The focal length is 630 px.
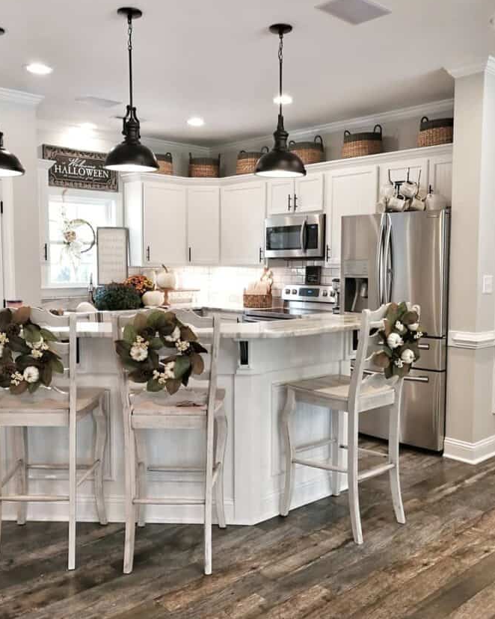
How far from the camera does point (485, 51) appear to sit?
4167mm

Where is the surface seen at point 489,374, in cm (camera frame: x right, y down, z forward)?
(179, 48, 469)

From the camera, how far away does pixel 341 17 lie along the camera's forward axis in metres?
3.57

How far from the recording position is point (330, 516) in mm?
3517

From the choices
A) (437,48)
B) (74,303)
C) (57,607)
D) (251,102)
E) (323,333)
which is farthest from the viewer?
(74,303)

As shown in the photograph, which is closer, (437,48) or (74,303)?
(437,48)

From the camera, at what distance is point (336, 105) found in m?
5.54

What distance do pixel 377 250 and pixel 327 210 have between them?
1065 mm

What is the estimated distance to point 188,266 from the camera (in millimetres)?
7161

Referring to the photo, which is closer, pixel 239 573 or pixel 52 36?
pixel 239 573

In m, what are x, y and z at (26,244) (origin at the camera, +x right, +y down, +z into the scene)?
(-1.80, -0.53, 5.13)

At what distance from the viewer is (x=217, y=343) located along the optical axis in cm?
275

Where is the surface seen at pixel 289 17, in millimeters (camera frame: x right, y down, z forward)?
(235, -1628, 3574)

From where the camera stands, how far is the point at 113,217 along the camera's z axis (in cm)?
674

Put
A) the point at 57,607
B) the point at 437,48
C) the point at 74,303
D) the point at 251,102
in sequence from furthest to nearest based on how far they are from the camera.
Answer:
the point at 74,303
the point at 251,102
the point at 437,48
the point at 57,607

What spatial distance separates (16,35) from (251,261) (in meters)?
3.42

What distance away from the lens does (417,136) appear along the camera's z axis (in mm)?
5557

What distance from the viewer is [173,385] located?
8.91 ft

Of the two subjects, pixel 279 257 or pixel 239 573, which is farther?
pixel 279 257

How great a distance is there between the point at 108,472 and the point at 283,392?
1.05m

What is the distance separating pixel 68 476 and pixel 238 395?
3.39 ft

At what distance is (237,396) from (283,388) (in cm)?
29

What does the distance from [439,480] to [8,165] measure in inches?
133
